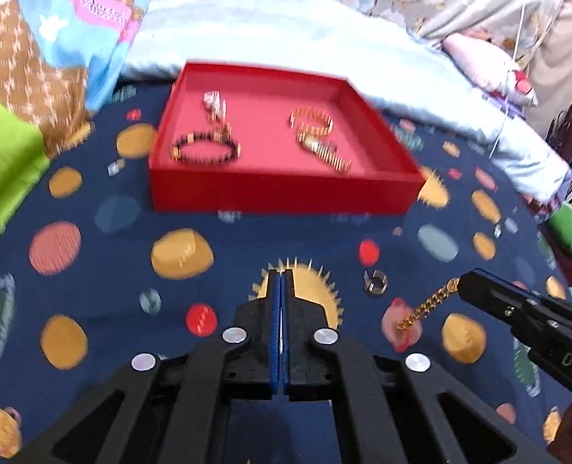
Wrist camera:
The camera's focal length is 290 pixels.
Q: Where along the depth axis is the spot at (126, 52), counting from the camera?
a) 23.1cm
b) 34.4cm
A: b)
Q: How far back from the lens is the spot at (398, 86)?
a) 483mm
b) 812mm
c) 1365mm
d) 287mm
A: a)
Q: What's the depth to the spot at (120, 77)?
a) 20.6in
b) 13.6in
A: b)
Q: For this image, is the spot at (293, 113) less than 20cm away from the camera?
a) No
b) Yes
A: a)
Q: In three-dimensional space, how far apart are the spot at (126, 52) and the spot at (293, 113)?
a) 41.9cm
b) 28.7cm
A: b)
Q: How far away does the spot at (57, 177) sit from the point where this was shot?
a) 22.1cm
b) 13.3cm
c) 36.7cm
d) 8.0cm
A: a)
